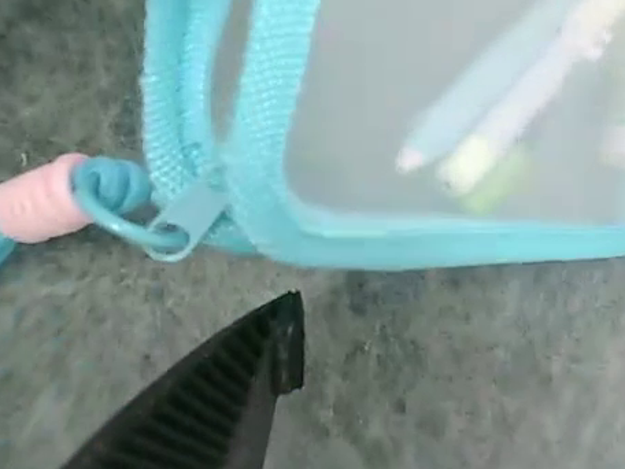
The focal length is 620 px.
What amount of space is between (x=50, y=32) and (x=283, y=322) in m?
0.105

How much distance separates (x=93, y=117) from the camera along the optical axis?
6.81 inches

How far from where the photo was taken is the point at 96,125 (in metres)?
0.173

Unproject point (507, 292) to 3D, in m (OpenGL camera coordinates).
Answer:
(0.071, -0.021, -0.222)

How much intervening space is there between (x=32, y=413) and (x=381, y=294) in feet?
0.349

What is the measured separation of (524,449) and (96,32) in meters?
0.201

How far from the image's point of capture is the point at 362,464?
0.206 metres

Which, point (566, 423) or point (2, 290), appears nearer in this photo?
point (2, 290)

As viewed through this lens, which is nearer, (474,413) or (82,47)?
(82,47)

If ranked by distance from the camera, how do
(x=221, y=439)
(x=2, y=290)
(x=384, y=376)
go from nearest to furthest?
(x=221, y=439), (x=2, y=290), (x=384, y=376)

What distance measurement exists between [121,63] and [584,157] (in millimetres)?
170

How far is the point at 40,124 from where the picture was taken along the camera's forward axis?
16.9cm

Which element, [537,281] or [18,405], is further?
[537,281]

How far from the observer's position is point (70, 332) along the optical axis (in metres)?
0.174

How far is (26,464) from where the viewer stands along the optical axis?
17.2 centimetres

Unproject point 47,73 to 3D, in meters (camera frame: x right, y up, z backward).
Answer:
(-0.070, 0.043, -0.169)

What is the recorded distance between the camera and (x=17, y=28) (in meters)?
0.166

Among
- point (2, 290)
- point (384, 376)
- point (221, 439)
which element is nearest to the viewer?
point (221, 439)

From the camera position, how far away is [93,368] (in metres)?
0.176

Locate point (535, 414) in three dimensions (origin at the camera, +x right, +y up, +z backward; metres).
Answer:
(0.084, -0.068, -0.229)

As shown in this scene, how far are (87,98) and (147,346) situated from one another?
71mm

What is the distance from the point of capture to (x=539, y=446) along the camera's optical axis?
231 mm

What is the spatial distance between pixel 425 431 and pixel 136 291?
0.108 m
